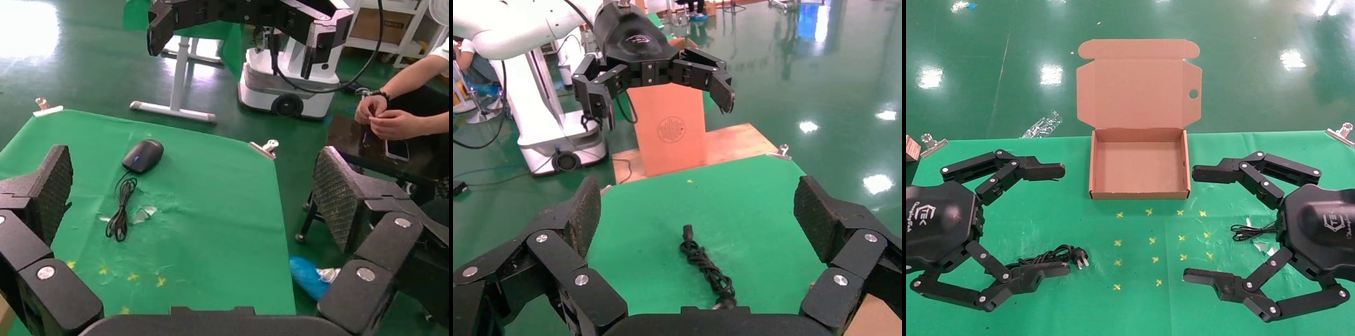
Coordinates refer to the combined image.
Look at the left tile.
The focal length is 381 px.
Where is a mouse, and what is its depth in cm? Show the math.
Pixel: (143, 157)
Edge pixels: (133, 146), (153, 166)
Apparent size = √((153 − 133)² + (166 − 146)²) = 28 px
Real size ≈ 6.1 cm
Depth = focal length × real size ÷ apparent size = 381 × 6.1 ÷ 28 = 83.0 cm
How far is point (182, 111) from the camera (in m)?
2.28
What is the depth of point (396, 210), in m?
0.11
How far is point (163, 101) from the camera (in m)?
2.37
